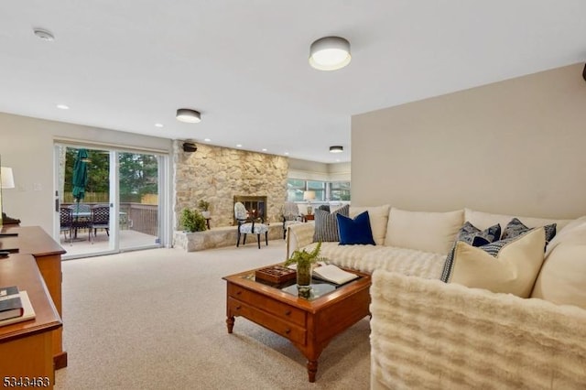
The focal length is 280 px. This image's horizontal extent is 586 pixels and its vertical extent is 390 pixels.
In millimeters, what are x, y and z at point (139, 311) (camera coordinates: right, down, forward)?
(-1421, 1081, 2621)

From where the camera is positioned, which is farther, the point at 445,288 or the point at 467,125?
the point at 467,125

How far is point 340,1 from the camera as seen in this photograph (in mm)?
1626

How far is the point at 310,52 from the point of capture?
2104 mm

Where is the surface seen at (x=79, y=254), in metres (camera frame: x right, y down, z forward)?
(-3.54, 0.99, 4.69)

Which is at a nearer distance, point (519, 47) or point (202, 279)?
point (519, 47)

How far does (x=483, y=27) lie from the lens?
187cm

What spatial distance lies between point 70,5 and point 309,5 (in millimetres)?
1398

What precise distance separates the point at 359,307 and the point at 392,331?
0.95 meters

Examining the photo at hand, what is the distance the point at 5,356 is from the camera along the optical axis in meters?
0.79

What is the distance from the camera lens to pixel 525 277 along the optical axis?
108cm

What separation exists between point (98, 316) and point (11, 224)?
5.45 ft

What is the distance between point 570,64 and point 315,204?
672cm

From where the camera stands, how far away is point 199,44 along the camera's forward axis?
2092mm

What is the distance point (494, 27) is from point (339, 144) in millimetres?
4205

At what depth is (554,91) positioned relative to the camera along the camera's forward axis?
2.52 meters

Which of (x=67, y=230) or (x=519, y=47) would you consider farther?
(x=67, y=230)

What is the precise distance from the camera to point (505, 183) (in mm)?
2781

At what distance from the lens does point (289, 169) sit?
814cm

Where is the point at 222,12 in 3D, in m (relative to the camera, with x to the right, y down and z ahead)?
(-0.43, -1.11, 1.72)

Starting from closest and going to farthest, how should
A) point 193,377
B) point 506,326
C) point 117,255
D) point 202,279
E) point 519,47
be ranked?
point 506,326, point 193,377, point 519,47, point 202,279, point 117,255

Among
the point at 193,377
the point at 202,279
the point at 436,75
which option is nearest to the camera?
the point at 193,377

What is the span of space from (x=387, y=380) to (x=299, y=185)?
25.4 feet
